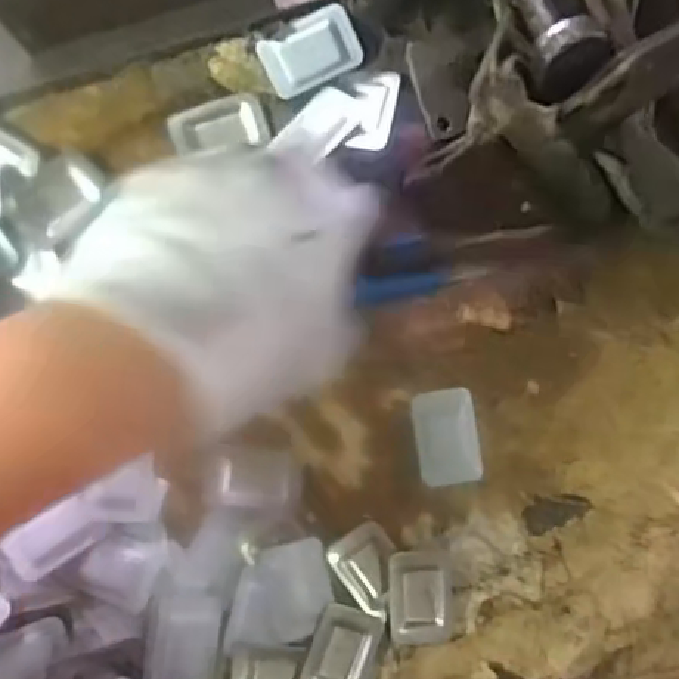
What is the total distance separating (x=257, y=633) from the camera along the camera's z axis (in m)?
0.355

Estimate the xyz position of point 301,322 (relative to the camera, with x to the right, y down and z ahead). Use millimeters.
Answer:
(-12, -5, 299)

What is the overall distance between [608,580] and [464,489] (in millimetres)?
74

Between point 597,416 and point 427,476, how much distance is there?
0.255ft

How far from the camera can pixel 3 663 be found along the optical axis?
35.6 centimetres

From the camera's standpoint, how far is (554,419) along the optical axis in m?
0.366

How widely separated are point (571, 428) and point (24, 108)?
262mm

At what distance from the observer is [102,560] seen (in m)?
0.352

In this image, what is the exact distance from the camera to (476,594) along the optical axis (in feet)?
1.174

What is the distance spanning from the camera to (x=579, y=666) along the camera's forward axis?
345 millimetres

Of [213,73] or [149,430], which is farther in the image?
[213,73]

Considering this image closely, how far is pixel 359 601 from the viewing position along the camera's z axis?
0.358 meters

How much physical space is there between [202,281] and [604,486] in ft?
0.639

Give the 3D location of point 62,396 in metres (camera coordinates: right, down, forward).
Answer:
(-0.079, 0.017, 0.262)

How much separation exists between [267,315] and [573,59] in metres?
0.162

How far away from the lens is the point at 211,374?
0.885 ft

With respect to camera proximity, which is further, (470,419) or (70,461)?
(470,419)

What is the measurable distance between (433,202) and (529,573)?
163 millimetres

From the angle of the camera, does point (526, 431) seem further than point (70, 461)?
Yes

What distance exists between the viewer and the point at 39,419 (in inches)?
10.24

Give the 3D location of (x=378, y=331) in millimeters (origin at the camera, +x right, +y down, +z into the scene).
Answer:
(17, -3, 372)
